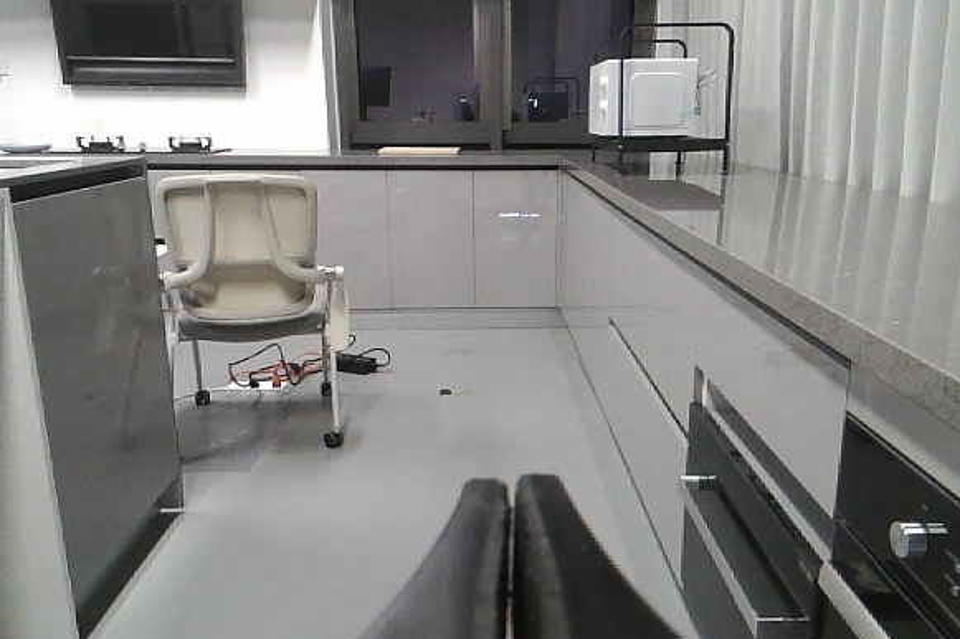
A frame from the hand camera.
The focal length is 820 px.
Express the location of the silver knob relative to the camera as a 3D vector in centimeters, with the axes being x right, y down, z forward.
(34.6, 17.6, 71.0)
